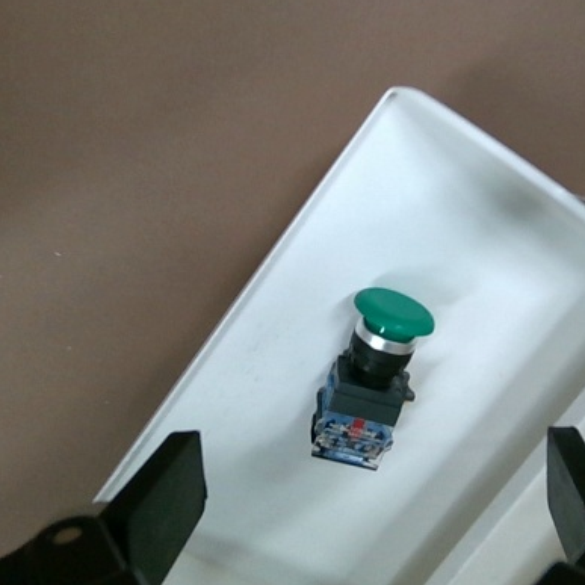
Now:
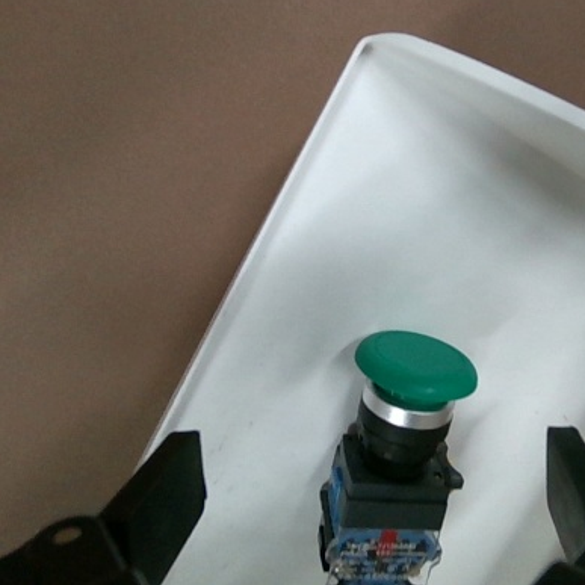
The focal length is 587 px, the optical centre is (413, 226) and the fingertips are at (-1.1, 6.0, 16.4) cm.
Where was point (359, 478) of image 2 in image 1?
[345, 380]
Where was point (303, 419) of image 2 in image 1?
[312, 340]
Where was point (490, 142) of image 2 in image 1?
[473, 174]
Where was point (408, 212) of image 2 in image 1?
[407, 210]
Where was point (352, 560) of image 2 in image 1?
[332, 435]
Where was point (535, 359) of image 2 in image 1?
[484, 327]
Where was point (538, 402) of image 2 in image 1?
[482, 359]
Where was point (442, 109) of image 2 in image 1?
[442, 144]
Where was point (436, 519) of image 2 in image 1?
[392, 418]
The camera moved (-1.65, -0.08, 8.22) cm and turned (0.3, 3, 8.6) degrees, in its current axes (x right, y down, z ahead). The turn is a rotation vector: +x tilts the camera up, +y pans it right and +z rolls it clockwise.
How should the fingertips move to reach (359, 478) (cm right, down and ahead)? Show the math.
In image 1: (345, 380)
Lens distortion: small
With the camera's turn undone = (345, 380) rotated by (-0.3, -3, -8.6) degrees = (338, 395)
Shift in y = 395 - 478 = -83 px
Pixels from centre = 395 - 226 = 169 px
Depth = (focal length × move down - pixels from centre × move ahead) / shift = (587 × (-0.08) - 169 × 8.22) / (-83) = (-46.96 - 1389.18) / (-83) = -1436.14 / (-83) = 17.3 cm
Right of the camera = (x - centre x) × depth / focal length = (359 - 413) × 17.3 / 587 = -1.6 cm
Down from the camera = (y - centre y) × depth / focal length = (478 - 226) × 17.3 / 587 = 7.4 cm
From the fingertips = (right, down, depth) - fingertips = (-1.6, 7.4, 17.3) - (-1.1, 6.0, 16.4) = (-0.5, 1.4, 0.9) cm
Would closing now pinch that exact spot? maybe
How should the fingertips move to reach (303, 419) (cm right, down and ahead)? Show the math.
In image 1: (312, 340)
Lens distortion: small
With the camera's turn undone = (312, 340) rotated by (-0.3, -3, -8.6) degrees = (299, 361)
Shift in y = 361 - 419 = -58 px
Pixels from centre = 361 - 226 = 135 px
Depth = (focal length × move down - pixels from centre × move ahead) / shift = (587 × (-0.08) - 135 × 8.22) / (-58) = (-46.96 - 1109.7) / (-58) = -1156.66 / (-58) = 19.9 cm
Right of the camera = (x - centre x) × depth / focal length = (303 - 413) × 19.9 / 587 = -3.7 cm
Down from the camera = (y - centre y) × depth / focal length = (419 - 226) × 19.9 / 587 = 6.5 cm
From the fingertips = (right, down, depth) - fingertips = (-3.7, 6.5, 19.9) - (-1.1, 6.0, 16.4) = (-2.6, 0.5, 3.5) cm
Would closing now pinch that exact spot? no
